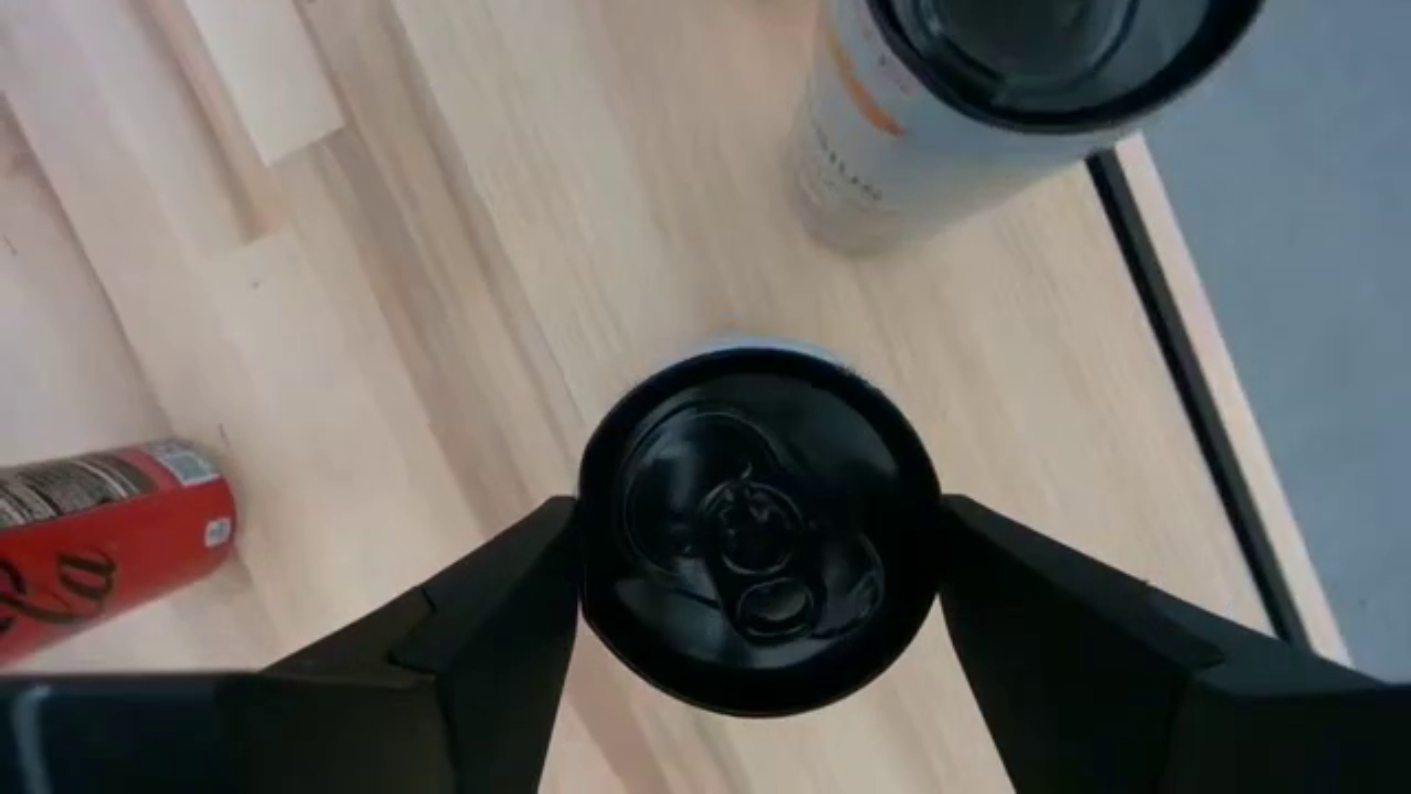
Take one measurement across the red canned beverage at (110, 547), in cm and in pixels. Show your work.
True span ≈ 5.7 cm
Opposite edges: (94, 455), (122, 609)
Span in the image = √((122 − 94)² + (609 − 455)²) = 157 px
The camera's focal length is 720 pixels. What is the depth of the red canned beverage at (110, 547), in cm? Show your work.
Distance = focal length × true span ÷ span in the image = 720 × 5.7 ÷ 157 = 26.1 cm
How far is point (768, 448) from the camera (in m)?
0.103
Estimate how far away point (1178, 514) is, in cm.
24.2
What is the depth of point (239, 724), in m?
0.038
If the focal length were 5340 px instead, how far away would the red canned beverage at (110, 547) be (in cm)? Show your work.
Distance = focal length × true span ÷ span in the image = 5340 × 5.7 ÷ 157 = 193.9 cm
